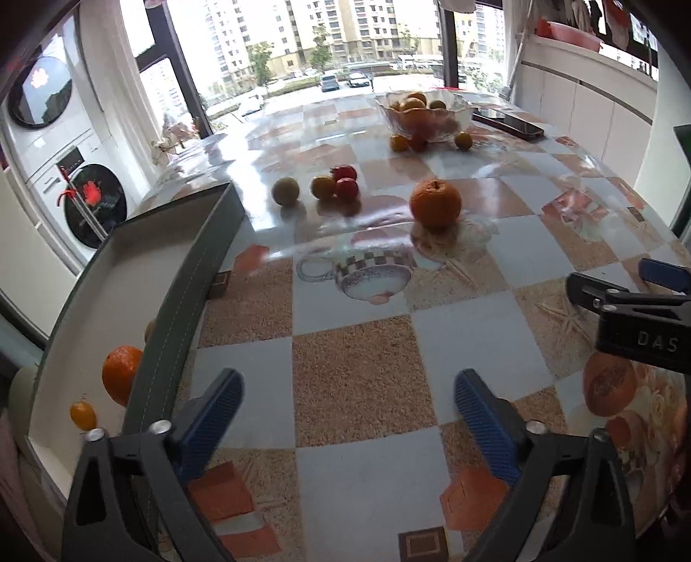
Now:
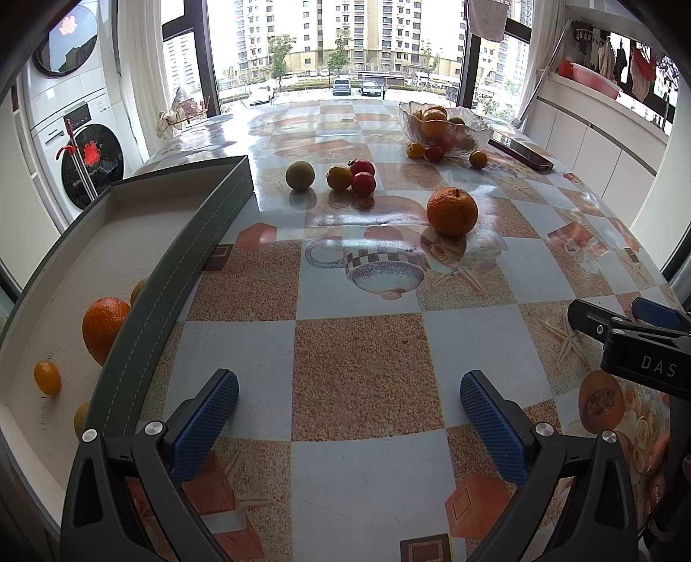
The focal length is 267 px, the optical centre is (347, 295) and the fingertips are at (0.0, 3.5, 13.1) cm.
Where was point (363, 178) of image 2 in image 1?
[345, 184]
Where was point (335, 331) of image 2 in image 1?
[328, 342]
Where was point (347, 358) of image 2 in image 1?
[341, 366]
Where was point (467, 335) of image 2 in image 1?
[457, 330]
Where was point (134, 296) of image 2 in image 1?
[147, 334]
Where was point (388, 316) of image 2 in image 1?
[377, 321]
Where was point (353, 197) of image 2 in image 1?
[339, 203]
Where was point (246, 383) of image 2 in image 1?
[253, 397]
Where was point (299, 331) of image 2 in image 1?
[296, 345]
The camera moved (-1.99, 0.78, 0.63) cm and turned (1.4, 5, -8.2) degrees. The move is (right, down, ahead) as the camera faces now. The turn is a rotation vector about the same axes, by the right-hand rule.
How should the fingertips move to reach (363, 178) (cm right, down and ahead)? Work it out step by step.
Same point in image 1: (345, 184)
Lens distortion: small
Without the rotation = (345, 184) rotated by (-1.4, -5, 8.2) degrees = (337, 191)
Shift in x = 337 - 363 = -26 px
Pixels from centre = 337 - 347 = -10 px
Depth = (focal length × move right - pixels from centre × move ahead) / shift = (267 × (-1.99) - (-10) × 0.63) / (-26) = (-531.33 - (-6.3)) / (-26) = -525.03 / (-26) = 20.2 cm
Right of the camera ≈ 1.3 cm
Down from the camera ≈ -9.5 cm
Offset = (right, down, depth) - fingertips = (1.3, -9.5, 20.2) - (0.0, 3.5, 13.1) = (1.3, -13.0, 7.1) cm
Between the fingers? no
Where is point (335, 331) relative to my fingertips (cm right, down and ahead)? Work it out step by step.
Same point in image 1: (328, 342)
Lens distortion: small
Without the rotation = (328, 342) rotated by (-1.4, -5, 8.2) degrees = (297, 344)
Shift in x = 297 - 335 = -38 px
Pixels from centre = 297 - 347 = -50 px
Depth = (focal length × move right - pixels from centre × move ahead) / shift = (267 × (-1.99) - (-50) × 0.63) / (-38) = (-531.33 - (-31.5)) / (-38) = -499.83 / (-38) = 13.2 cm
Right of the camera = (x - centre x) × depth / focal length = (335 - 347) × 13.2 / 267 = -0.6 cm
Down from the camera = (y - centre y) × depth / focal length = (331 - 295) × 13.2 / 267 = 1.8 cm
Offset = (right, down, depth) - fingertips = (-0.6, 1.8, 13.2) - (0.0, 3.5, 13.1) = (-0.6, -1.7, 0.1) cm
Between the fingers? maybe
